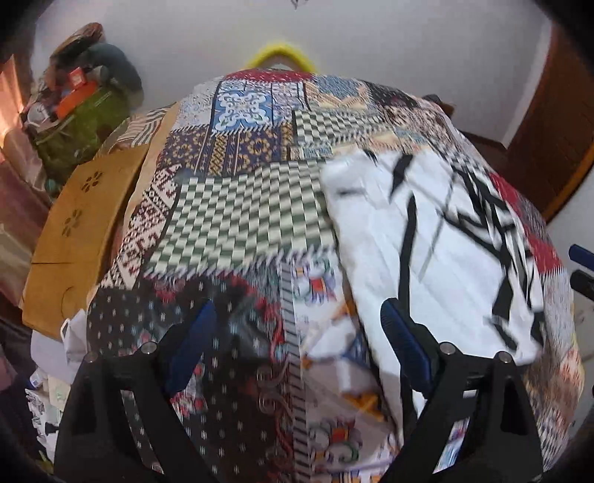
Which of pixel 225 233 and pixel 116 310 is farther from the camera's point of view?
pixel 225 233

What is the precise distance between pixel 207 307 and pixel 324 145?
0.369 metres

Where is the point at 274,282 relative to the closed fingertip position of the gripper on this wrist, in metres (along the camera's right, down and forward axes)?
(-0.022, 0.006, 0.088)

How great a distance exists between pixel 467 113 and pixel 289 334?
2.092m

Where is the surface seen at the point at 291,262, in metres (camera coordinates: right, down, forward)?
(-0.006, 0.023, 0.226)

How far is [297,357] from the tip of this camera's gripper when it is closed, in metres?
0.081

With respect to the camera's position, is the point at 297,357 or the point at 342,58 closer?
the point at 297,357

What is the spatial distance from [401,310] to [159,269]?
0.860 ft

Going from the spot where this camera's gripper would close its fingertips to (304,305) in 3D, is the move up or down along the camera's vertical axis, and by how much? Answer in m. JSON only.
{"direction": "down", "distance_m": 0.025}

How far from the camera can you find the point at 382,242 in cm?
19.5

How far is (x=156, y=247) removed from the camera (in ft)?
0.882

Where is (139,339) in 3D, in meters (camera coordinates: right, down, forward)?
(-0.166, 0.105, 0.180)

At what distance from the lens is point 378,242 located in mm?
196

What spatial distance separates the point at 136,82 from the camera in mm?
861

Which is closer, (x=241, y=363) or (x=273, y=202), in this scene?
(x=241, y=363)

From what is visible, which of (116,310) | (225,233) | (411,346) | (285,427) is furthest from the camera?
(225,233)

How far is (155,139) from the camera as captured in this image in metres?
0.443

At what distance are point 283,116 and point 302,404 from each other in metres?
0.477

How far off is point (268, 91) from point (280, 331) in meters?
0.528

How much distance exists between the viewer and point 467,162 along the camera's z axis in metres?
0.299

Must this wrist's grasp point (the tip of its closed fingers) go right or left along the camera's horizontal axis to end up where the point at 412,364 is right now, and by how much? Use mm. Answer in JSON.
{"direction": "right", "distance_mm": 45}

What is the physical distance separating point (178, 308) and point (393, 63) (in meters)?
1.591

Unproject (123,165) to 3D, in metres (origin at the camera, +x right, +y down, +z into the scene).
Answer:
(-0.449, -0.192, 0.437)

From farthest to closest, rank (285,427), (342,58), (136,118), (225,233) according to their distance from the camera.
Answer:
(342,58) > (136,118) > (225,233) > (285,427)

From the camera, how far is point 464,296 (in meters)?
0.165

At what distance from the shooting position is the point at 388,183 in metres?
0.221

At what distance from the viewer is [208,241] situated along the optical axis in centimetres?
28.4
